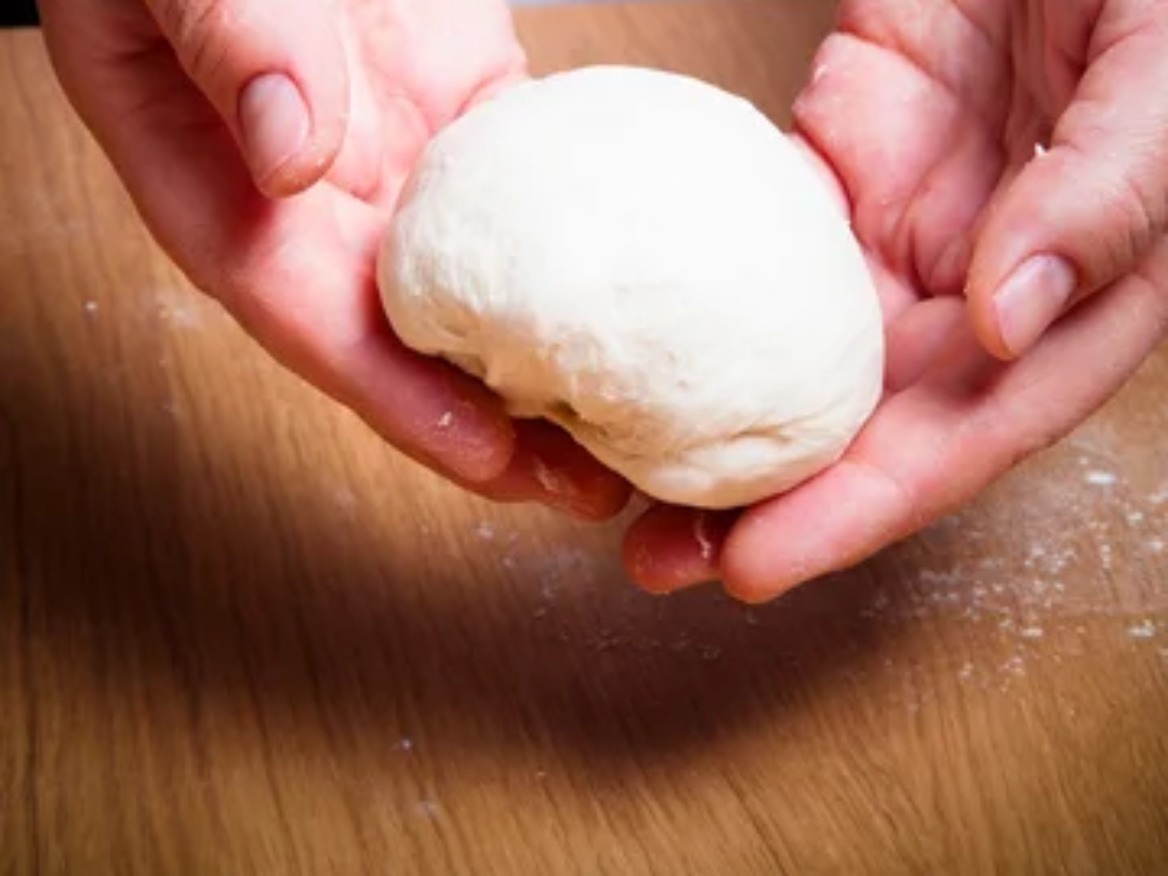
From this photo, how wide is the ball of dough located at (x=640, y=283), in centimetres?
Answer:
9.0
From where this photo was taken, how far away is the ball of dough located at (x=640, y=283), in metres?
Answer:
0.538
